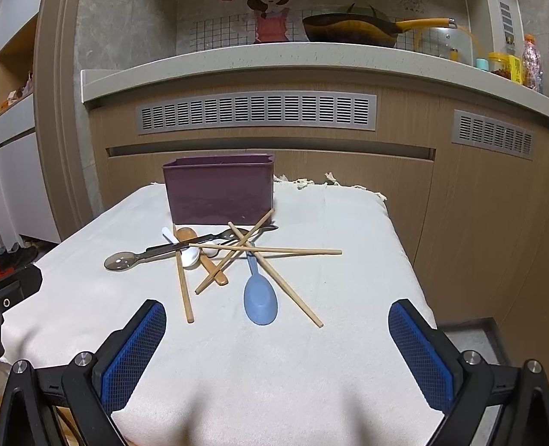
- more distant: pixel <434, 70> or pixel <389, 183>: pixel <389, 183>
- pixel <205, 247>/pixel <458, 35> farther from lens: pixel <458, 35>
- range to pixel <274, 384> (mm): 183
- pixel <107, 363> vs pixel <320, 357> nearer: pixel <107, 363>
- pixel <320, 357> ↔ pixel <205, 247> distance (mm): 217
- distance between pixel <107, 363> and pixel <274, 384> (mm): 157
